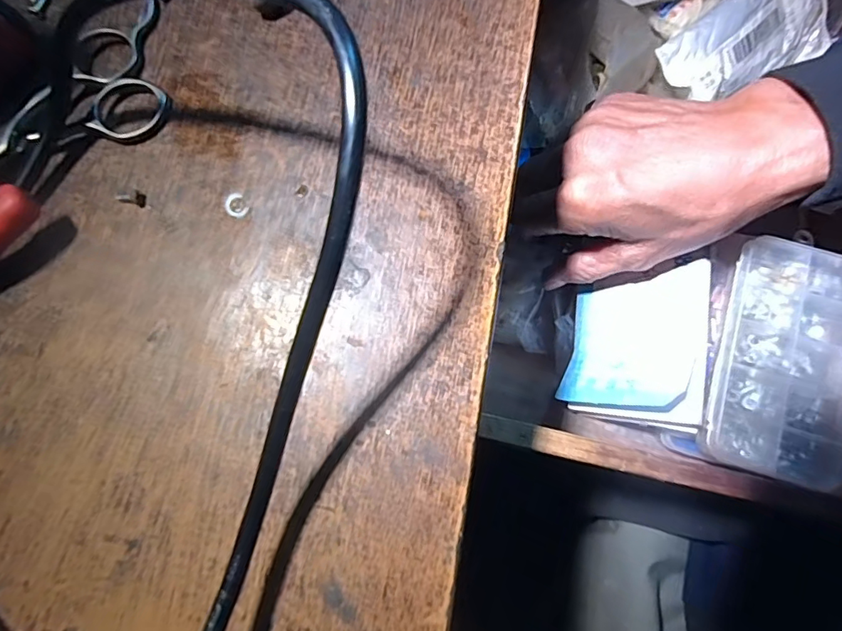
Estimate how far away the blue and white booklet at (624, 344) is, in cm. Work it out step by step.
Endpoints: (692, 259), (692, 433)
Real span ≈ 9.9 cm
Apparent span = 433 − 259 = 174 px
Focal length ≈ 490 px
Depth = focal length × real span ÷ apparent span = 490 × 9.9 ÷ 174 = 27.9 cm
